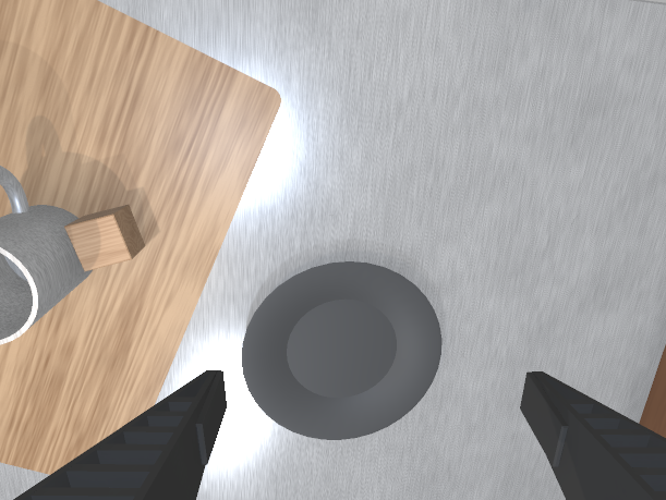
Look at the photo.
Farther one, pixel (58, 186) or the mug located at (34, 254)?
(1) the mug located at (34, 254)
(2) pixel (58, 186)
2
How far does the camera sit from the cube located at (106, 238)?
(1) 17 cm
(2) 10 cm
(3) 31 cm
3
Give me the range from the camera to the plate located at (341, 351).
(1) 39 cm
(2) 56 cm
1
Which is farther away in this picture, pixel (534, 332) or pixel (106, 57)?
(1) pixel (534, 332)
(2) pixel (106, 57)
1
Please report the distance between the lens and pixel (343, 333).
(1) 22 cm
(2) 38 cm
2
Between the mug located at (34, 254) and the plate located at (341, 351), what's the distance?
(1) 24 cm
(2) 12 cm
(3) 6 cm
1
